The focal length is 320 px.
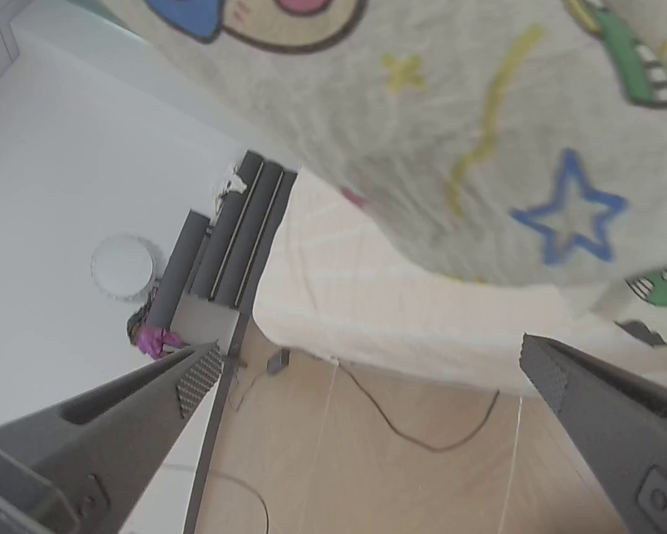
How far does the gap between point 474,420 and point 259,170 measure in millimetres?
2321

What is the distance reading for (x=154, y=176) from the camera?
2.421 meters

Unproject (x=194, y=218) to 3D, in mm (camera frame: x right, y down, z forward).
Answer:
(-1010, -316, 2248)

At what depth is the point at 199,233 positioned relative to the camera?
2.259 m

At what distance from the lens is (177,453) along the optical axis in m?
2.300

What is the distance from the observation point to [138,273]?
2346 mm

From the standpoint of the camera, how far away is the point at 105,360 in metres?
2.195

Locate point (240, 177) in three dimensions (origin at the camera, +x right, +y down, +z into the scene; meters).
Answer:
(-0.745, -0.678, 2.436)

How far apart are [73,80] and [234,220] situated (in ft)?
6.303

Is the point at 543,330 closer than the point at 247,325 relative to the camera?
Yes

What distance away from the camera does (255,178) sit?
2496 millimetres

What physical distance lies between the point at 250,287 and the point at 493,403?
6.450 ft

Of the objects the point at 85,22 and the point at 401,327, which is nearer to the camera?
the point at 401,327

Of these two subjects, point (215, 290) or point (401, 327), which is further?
point (215, 290)

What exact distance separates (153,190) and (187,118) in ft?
2.116

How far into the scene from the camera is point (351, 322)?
48.6 centimetres

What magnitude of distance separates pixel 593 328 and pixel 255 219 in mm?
2440

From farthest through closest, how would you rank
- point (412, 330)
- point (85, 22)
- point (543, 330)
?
point (85, 22) > point (412, 330) > point (543, 330)

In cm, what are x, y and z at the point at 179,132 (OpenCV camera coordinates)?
(-133.7, -107.5, 244.9)

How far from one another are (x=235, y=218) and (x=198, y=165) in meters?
0.668

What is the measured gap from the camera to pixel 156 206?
242.7 centimetres

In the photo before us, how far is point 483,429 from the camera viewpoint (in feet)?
2.261

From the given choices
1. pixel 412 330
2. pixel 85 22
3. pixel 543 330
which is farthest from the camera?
pixel 85 22
